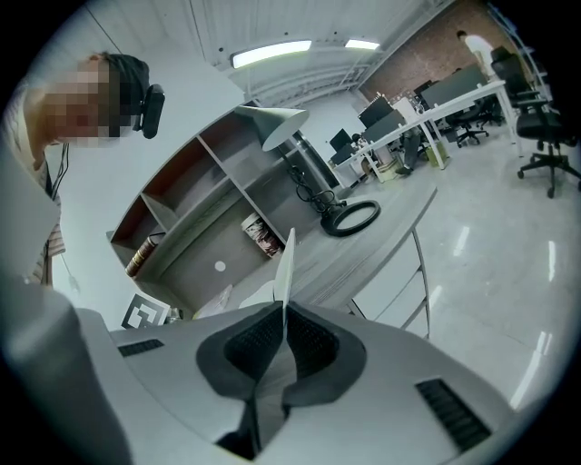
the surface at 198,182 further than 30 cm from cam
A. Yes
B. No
A

